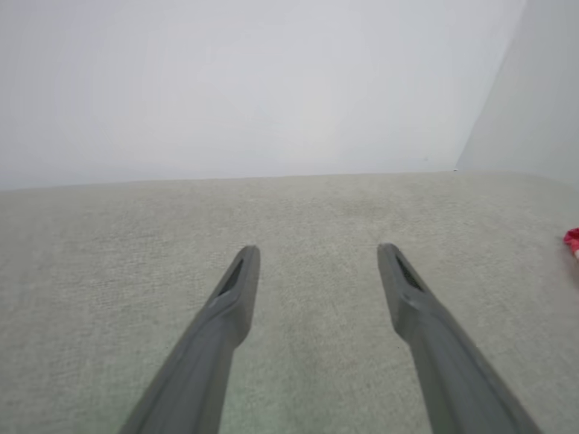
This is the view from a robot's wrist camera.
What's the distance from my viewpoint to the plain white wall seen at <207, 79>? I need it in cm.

41.8 cm

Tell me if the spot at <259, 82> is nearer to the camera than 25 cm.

no

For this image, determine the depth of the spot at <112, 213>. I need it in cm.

25.7 cm

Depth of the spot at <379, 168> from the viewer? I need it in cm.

61.7 cm

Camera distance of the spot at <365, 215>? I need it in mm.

275 mm

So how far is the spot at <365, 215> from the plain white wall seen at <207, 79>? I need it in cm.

30.2 cm

